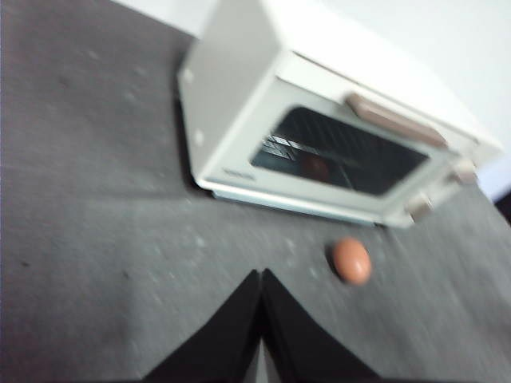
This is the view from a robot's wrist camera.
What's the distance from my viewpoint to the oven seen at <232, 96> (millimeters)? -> It's 342 millimeters away.
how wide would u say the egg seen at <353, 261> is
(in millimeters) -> Looks like 45 millimeters.
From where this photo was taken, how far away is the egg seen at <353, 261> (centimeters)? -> I'd estimate 44.3 centimeters.
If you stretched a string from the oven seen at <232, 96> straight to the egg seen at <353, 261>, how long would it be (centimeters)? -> That's roughly 24.5 centimeters.
